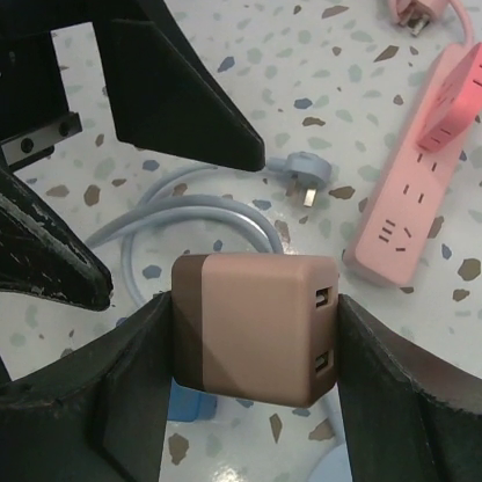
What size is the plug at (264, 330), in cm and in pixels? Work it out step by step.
Real size ≈ 4.6 cm
Endpoints: (173, 330), (335, 330)
Size in the image = 335 - 173 = 162 px
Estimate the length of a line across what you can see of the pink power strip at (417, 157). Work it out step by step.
Real size ≈ 4.4 cm
Endpoints: (398, 148), (452, 173)
Size in the image = √((452 - 398)² + (173 - 148)²) = 60 px
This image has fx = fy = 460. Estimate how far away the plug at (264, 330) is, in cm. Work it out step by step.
Depth = focal length · real size / size in the image = 460 · 4.6 / 162 = 13.1 cm
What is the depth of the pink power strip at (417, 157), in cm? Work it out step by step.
Depth = focal length · real size / size in the image = 460 · 4.4 / 60 = 33.7 cm
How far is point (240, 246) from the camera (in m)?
0.361
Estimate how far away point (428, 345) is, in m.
0.314
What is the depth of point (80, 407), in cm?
6.9
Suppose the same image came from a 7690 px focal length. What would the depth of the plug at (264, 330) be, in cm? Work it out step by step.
Depth = focal length · real size / size in the image = 7690 · 4.6 / 162 = 218.4 cm
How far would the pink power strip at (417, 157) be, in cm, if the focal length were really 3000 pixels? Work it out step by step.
Depth = focal length · real size / size in the image = 3000 · 4.4 / 60 = 220.0 cm
